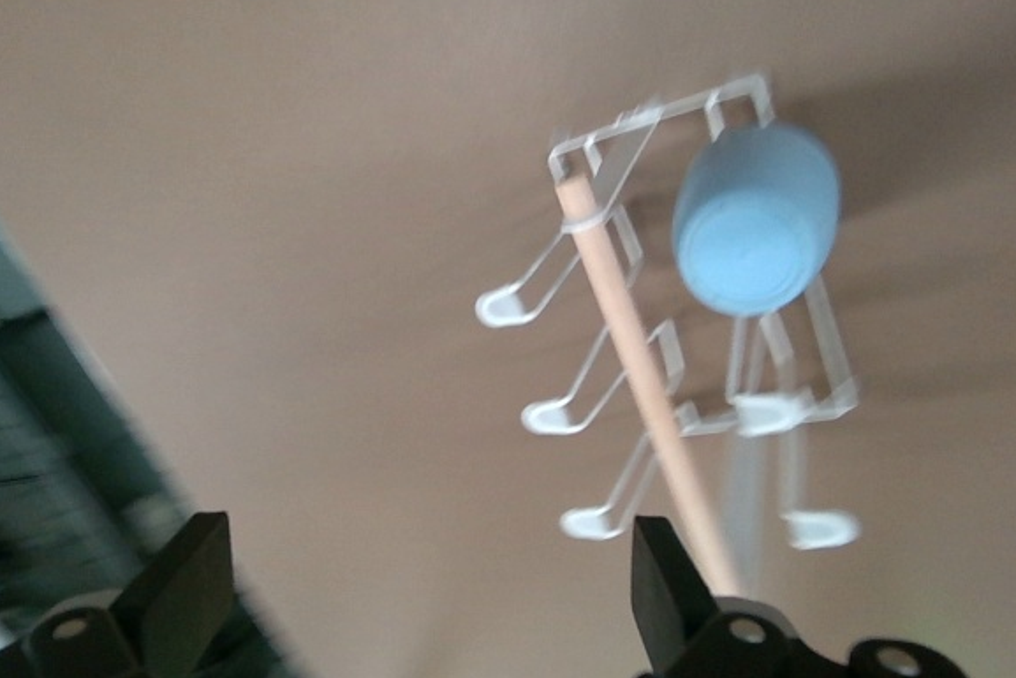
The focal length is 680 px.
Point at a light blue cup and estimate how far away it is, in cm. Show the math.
Pixel: (756, 219)
Opposite edges: (673, 220), (837, 220)
Size in the image = 837 - 673 = 164 px
Physical size ≈ 6.5 cm
Depth = focal length * physical size / size in the image = 680 * 6.5 / 164 = 27.0 cm
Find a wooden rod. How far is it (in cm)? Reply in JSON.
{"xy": [576, 194], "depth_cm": 27.2}
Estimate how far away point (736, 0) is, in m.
0.370
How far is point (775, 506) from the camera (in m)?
0.514
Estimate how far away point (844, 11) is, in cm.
35.4
